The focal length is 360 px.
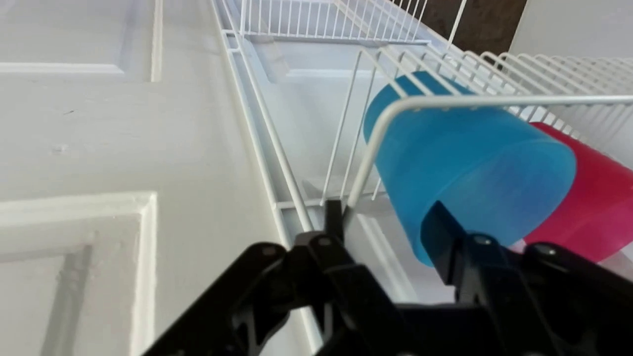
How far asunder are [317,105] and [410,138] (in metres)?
0.217

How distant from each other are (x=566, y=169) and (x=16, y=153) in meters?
0.336

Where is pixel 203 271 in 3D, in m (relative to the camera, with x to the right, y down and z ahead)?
(-0.064, 0.051, 0.202)

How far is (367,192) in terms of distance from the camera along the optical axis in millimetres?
279

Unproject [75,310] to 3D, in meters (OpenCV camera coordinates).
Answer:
(-0.122, 0.065, 0.181)

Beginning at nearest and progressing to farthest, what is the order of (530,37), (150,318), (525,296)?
(525,296) < (150,318) < (530,37)

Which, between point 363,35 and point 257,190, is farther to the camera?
point 363,35

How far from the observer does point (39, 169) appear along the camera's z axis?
0.246m

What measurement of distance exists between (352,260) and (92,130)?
26.6cm

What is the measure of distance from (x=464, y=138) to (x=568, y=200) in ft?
0.312

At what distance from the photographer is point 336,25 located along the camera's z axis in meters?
0.539

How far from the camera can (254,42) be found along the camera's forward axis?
0.482 metres

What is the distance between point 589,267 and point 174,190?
0.228 m

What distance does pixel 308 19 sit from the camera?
55.0 centimetres

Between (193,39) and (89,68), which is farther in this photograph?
(193,39)

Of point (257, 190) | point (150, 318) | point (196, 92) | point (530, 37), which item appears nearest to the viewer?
point (150, 318)

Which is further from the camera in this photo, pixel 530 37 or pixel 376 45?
pixel 530 37

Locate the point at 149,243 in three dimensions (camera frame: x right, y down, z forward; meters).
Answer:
(-0.101, 0.038, 0.215)

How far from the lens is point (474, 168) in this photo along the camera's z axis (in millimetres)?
146

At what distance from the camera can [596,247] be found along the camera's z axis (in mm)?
208

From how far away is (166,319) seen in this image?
17.9 centimetres

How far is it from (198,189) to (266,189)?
0.047 meters

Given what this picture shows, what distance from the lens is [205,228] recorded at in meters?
0.226
